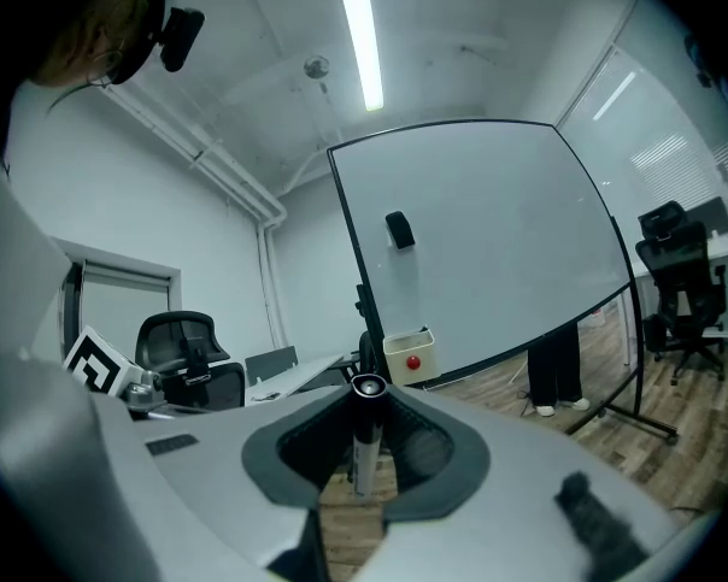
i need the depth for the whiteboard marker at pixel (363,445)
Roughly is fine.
about 9 centimeters

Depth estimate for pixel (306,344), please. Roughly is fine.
about 236 centimeters

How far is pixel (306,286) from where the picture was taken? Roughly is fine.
about 246 centimeters

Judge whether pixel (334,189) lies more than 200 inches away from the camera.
nope

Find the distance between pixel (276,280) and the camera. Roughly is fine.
about 248 centimeters

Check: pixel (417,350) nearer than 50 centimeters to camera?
yep

